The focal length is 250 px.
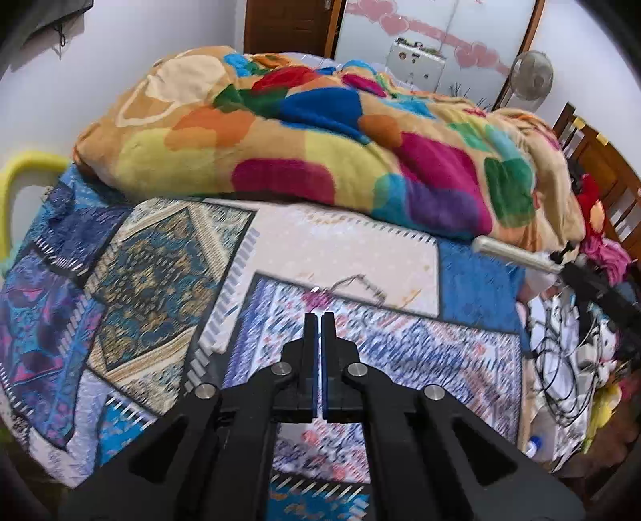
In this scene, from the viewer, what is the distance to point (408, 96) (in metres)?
0.667

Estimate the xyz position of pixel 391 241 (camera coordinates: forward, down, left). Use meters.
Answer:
(0.275, -0.019, -0.081)

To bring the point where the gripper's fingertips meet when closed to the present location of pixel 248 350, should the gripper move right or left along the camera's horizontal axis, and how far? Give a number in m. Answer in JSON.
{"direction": "left", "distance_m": 0.061}

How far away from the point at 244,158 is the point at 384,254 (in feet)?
0.694

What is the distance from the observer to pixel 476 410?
0.580ft

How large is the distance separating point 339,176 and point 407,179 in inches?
3.77

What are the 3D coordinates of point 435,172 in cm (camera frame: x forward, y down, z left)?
(30.7, -12.2, -16.2)

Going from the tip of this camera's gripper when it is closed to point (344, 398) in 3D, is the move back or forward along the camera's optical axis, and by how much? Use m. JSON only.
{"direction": "back", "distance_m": 0.063}

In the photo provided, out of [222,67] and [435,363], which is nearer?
[435,363]

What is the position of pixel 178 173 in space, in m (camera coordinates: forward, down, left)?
(0.287, -0.119, 0.199)

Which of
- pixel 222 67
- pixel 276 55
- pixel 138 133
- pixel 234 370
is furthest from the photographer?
pixel 276 55

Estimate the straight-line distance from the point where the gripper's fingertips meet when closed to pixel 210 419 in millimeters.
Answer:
84

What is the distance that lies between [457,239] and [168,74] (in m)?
0.639

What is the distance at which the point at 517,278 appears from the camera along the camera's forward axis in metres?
0.311

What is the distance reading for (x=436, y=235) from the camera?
1.100 ft

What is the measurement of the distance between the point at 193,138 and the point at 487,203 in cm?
45.4

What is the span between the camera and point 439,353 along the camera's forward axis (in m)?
0.210

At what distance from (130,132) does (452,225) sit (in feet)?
1.799

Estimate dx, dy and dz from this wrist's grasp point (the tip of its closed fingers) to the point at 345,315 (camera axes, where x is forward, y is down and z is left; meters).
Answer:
(0.091, 0.017, -0.023)

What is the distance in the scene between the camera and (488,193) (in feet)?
1.057

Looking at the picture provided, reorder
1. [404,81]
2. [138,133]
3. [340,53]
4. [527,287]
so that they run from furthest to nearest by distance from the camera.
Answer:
[340,53] → [404,81] → [527,287] → [138,133]

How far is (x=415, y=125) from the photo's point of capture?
1.044 ft

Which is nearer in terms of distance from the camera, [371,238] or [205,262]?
[205,262]

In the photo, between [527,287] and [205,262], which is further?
[527,287]

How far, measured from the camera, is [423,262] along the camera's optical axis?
0.267 meters

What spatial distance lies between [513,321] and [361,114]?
36.7cm

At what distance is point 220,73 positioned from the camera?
36.8 cm
